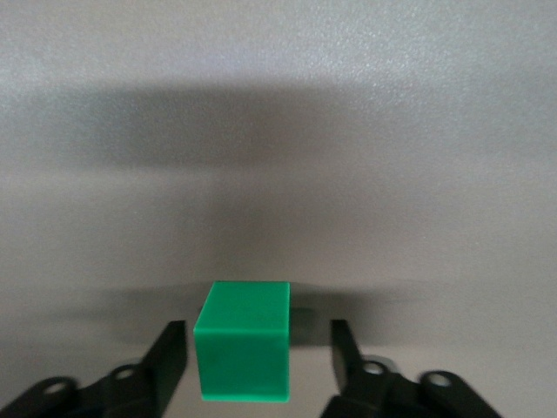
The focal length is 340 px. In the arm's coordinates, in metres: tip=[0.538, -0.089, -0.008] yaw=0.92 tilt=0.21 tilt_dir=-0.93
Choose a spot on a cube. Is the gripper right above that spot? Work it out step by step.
Cube: pixel (243, 340)
Going straight down, the gripper lands at: (258, 333)
Offset right in the image ≈ -0.001 m
Offset up in the image ≈ 0.022 m (as if seen from straight overhead; perspective puts the point's pixel below the landing spot)
Image right, in the arm's axes = (cos(yaw), sin(yaw)) = (cos(0.92), sin(0.92)) = (0.606, 0.796)
Image up, in the arm's axes = (-sin(yaw), cos(yaw)) = (-0.796, 0.606)
Move = offset right × image right + offset up × image up = -0.001 × (0.606, 0.796) + 0.022 × (-0.796, 0.606) = (-0.018, 0.013) m
Target = tip + move = (0.538, -0.089) + (-0.018, 0.013) = (0.520, -0.076) m
Length of the move = √((-0.018)² + 0.013²) = 0.022 m
Lined up (within 0.02 m)? 0.022 ≥ 0.02, so no
